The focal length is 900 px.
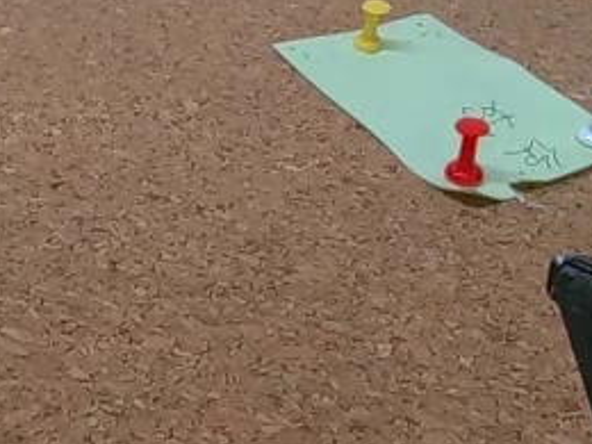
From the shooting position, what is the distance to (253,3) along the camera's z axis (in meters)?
0.251

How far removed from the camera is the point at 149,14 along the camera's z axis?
24.0 cm

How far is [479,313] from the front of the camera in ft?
0.524

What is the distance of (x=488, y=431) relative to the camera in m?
0.140

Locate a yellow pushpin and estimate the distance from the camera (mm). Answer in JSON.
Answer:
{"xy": [374, 26], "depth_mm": 231}

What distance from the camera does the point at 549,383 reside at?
5.85 inches

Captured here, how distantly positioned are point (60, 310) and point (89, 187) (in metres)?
0.035

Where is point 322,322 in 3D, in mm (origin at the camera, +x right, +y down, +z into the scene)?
(4, 17, 154)

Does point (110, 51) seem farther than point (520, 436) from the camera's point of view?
Yes

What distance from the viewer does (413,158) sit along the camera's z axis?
194 mm

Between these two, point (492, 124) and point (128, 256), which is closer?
point (128, 256)

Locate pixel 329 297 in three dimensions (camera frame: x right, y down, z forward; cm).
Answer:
(0.5, 1.3, 15.9)

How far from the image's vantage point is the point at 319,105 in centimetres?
21.0

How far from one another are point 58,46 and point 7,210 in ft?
0.223

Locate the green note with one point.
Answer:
[456, 108]

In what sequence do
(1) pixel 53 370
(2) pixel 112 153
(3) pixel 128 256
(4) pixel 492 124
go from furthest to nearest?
(4) pixel 492 124, (2) pixel 112 153, (3) pixel 128 256, (1) pixel 53 370

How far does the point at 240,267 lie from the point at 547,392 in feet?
0.179

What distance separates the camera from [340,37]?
237mm
